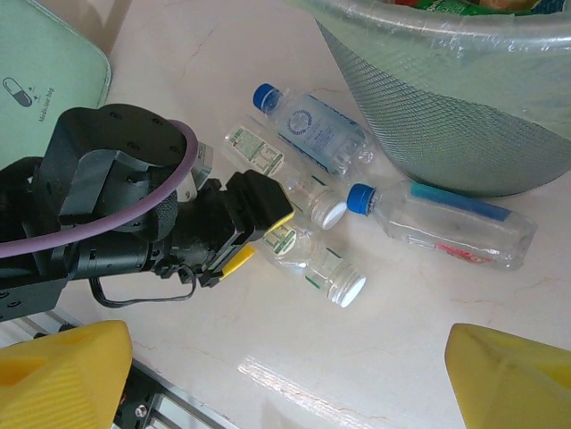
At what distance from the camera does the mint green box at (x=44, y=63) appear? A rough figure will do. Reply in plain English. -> 0.49 metres.
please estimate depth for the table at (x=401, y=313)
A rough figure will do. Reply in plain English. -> I'd estimate 0.35 metres.
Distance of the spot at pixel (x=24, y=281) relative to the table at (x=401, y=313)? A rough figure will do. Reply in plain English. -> ~0.31 metres
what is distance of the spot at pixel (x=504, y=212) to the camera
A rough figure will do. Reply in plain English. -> The camera is 0.30 metres from the spot at pixel (x=504, y=212).
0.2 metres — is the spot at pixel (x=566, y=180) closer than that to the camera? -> No.
